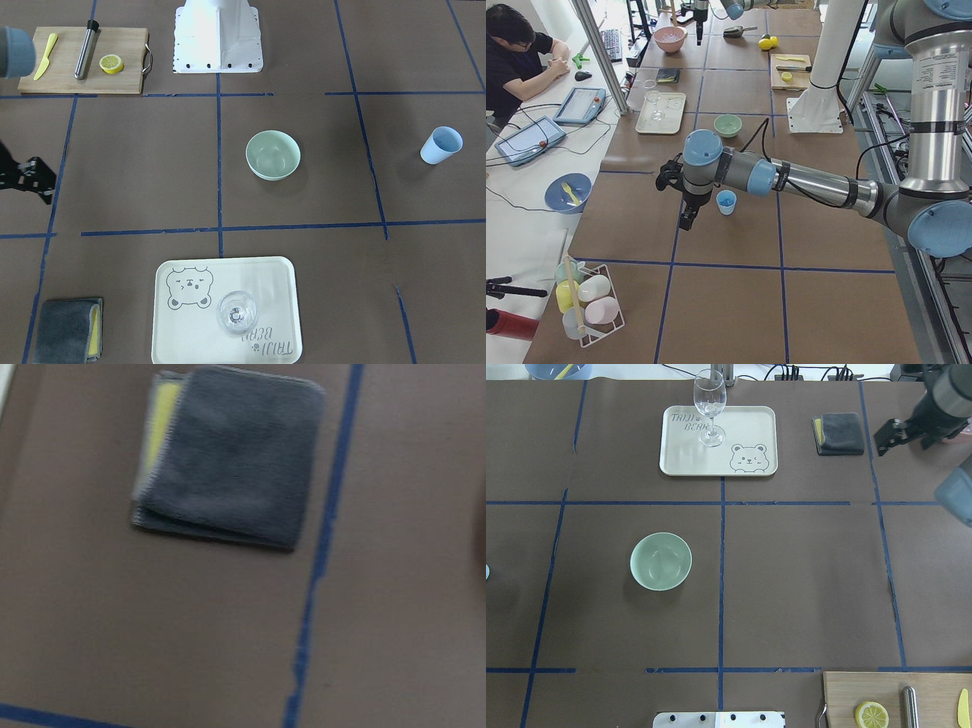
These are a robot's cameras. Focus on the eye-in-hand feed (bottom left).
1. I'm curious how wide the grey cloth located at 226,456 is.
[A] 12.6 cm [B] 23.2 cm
A
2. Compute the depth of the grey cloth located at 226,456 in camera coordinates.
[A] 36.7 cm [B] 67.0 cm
A
